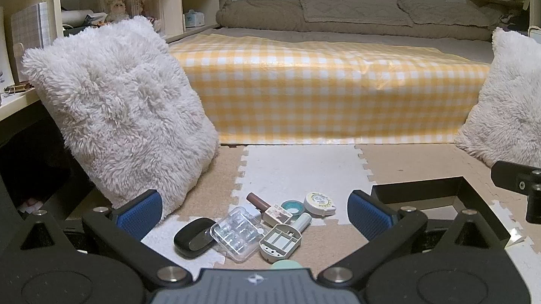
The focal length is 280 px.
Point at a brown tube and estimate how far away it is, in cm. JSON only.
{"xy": [258, 201], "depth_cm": 47.9}
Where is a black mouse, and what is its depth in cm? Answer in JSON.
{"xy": [195, 237], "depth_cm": 40.3}
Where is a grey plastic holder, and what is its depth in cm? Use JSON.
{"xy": [280, 242], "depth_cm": 40.5}
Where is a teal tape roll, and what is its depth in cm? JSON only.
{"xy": [292, 207], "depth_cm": 49.6}
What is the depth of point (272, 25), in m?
1.654
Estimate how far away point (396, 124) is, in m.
0.683
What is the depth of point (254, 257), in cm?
39.8
